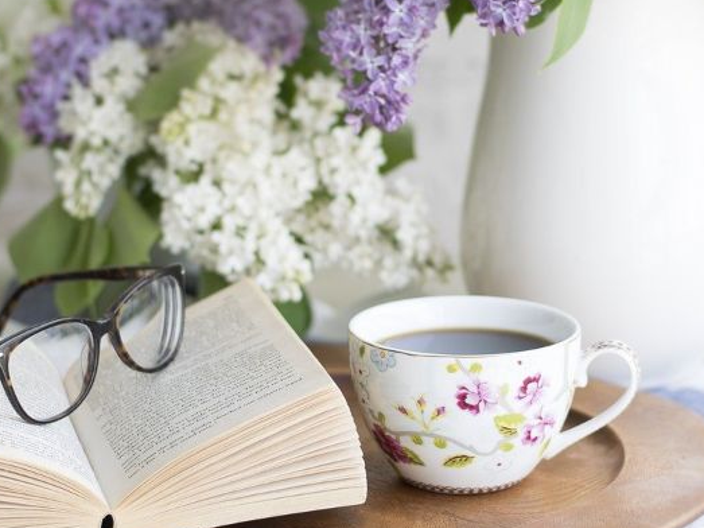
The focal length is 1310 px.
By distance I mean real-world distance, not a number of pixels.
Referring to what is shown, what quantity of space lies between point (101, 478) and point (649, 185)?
0.35 metres

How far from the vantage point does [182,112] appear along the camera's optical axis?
2.59 feet

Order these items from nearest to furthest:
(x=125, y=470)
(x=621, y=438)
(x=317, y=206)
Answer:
(x=125, y=470)
(x=621, y=438)
(x=317, y=206)

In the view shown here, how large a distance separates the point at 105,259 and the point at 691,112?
0.38 m

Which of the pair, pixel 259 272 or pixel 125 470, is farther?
pixel 259 272

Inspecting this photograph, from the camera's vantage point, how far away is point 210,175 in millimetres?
784

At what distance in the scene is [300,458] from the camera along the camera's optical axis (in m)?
0.56

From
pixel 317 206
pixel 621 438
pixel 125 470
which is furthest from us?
pixel 317 206

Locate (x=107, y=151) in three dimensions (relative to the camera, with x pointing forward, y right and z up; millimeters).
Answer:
(822, -154, 71)

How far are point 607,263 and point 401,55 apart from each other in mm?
207

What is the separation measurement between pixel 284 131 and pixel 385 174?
0.12 m

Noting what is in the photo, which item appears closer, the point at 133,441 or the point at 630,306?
the point at 133,441

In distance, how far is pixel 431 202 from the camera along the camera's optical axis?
1.27m

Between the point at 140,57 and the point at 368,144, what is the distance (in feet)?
0.53

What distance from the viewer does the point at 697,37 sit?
2.46 ft

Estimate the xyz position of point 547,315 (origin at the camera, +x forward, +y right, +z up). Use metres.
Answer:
(0.64, 0.10, -0.03)

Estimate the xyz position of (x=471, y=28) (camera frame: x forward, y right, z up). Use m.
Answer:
(1.22, 0.11, 0.22)

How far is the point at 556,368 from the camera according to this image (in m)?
0.59

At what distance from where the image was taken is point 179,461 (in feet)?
1.78

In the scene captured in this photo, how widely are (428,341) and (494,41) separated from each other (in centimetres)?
21

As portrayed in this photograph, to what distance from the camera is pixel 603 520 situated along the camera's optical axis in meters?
0.57

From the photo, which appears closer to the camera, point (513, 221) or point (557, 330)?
point (557, 330)

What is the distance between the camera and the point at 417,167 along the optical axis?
4.12ft
